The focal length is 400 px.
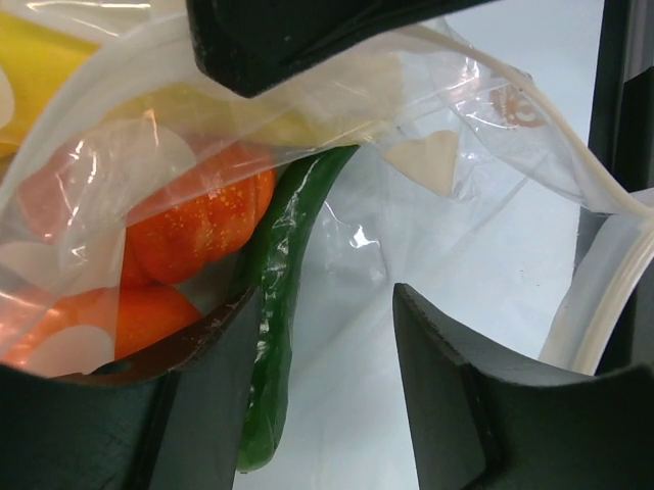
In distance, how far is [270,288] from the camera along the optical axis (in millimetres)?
150

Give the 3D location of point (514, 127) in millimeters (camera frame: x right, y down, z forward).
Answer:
(90, -56, 192)

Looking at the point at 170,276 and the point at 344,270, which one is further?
the point at 344,270

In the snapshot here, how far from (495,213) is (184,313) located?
0.482 ft

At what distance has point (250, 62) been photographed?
6.4 cm

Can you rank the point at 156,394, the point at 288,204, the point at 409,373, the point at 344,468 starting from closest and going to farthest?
the point at 156,394 → the point at 409,373 → the point at 288,204 → the point at 344,468

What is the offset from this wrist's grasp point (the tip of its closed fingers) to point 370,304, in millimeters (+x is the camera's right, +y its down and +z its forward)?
(21, 10, 35)

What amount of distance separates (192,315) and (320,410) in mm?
77

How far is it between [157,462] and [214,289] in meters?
0.105

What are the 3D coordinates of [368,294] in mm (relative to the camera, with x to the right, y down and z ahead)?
(18, 23, 185)

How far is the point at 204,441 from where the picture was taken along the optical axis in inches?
3.44

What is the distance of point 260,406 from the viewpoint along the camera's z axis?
0.141 meters

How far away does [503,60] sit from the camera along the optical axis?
7.84 inches

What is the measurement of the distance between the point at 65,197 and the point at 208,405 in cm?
7.6

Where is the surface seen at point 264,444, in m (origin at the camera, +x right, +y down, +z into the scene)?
(-0.023, 0.071, 0.141)

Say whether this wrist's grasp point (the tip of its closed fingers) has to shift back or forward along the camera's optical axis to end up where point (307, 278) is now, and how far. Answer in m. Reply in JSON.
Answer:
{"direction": "forward", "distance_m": 0.034}

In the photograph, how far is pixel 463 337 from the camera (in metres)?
0.095

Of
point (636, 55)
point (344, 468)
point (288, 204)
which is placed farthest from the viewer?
point (636, 55)

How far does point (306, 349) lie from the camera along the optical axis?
0.593ft

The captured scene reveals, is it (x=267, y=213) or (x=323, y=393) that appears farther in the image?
(x=323, y=393)

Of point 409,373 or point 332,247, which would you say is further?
point 332,247

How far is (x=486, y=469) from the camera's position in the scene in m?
0.069

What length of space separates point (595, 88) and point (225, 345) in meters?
0.220

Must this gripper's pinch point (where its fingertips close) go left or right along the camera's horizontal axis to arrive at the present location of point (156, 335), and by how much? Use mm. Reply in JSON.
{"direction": "left", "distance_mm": 53}

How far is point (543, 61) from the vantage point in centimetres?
20.1

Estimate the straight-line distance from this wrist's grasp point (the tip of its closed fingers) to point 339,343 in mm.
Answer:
43

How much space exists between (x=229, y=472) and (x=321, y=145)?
112 millimetres
